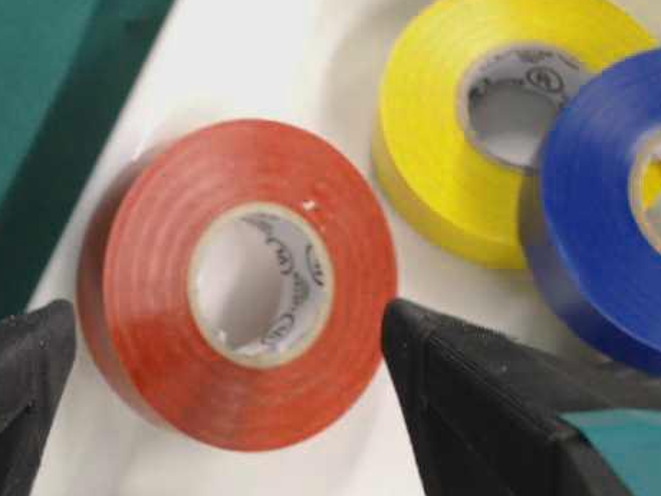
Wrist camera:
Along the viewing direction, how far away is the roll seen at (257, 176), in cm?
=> approx. 20.1 centimeters
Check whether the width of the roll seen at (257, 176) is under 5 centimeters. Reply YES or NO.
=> NO
